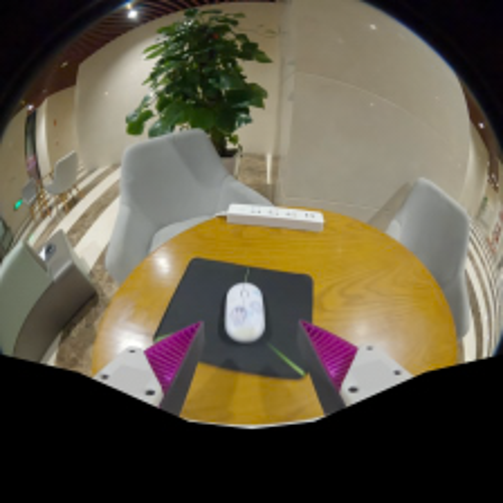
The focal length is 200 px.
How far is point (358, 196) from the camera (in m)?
0.899
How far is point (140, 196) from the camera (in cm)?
83.1
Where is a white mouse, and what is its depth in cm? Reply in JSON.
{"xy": [245, 322], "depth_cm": 27.3}
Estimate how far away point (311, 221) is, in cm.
45.4
